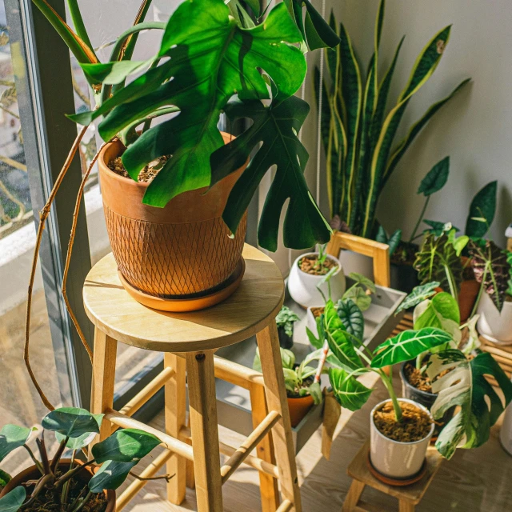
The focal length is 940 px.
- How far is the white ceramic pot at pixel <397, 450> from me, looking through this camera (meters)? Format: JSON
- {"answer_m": 1.823}
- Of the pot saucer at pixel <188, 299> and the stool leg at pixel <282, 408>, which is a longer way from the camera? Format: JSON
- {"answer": "stool leg"}
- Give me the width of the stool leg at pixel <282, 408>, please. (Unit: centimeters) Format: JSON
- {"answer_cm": 3.3}
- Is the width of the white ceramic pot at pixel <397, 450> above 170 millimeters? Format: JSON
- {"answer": false}
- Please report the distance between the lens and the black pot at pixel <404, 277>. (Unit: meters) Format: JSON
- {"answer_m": 2.536}
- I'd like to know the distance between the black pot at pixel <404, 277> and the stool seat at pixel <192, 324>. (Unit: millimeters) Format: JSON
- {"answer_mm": 1298}
